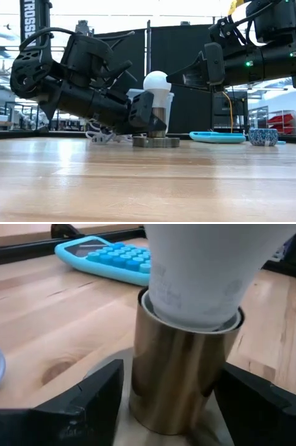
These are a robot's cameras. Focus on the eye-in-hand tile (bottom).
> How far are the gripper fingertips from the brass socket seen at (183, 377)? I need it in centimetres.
2.8
